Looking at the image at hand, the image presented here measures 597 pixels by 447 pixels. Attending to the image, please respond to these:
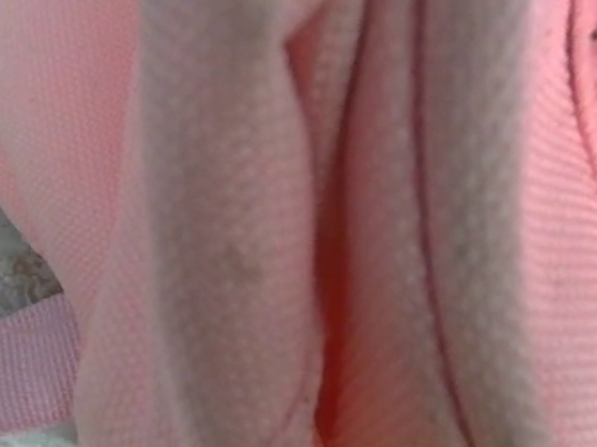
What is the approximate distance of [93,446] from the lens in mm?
58

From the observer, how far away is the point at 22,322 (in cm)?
12.7

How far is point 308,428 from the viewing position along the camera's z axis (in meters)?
0.06

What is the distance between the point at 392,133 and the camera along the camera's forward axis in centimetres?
5.2

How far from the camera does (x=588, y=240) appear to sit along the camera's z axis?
0.06m

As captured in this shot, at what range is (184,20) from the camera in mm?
50

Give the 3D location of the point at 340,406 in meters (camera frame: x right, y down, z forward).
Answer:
(0.004, 0.016, 0.059)

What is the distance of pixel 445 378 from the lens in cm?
5.3

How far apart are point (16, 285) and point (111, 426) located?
90 mm

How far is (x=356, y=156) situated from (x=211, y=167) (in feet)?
0.04

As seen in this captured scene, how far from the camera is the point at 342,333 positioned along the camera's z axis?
5.7cm

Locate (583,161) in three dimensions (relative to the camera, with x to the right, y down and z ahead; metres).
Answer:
(0.024, -0.005, 0.061)

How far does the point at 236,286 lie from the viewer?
5.2 centimetres

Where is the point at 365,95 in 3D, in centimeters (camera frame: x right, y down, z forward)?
(0.5, -0.9, 5.3)

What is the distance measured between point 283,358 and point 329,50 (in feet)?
0.08

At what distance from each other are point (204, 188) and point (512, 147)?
22 millimetres
